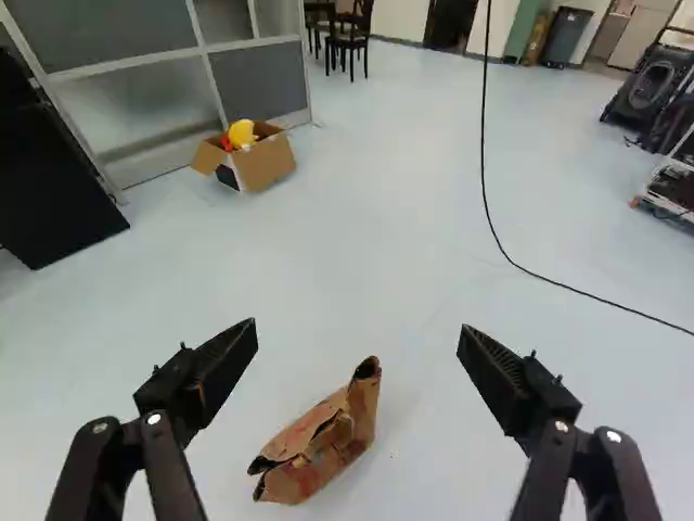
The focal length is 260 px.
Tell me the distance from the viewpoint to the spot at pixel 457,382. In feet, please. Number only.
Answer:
3.3
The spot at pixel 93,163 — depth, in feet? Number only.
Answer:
5.1
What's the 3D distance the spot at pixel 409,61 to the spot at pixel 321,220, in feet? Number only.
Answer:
18.2
